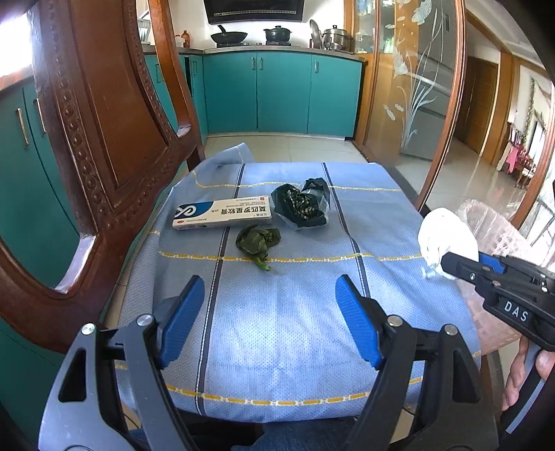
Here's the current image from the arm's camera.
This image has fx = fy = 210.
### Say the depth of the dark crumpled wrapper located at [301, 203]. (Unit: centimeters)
26.0

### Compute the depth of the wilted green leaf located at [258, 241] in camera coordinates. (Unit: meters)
0.247

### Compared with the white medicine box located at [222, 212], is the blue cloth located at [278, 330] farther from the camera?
no

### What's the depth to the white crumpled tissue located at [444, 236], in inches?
5.3

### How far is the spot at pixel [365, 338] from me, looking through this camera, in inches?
2.8

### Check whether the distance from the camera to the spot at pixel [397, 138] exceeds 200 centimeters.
no

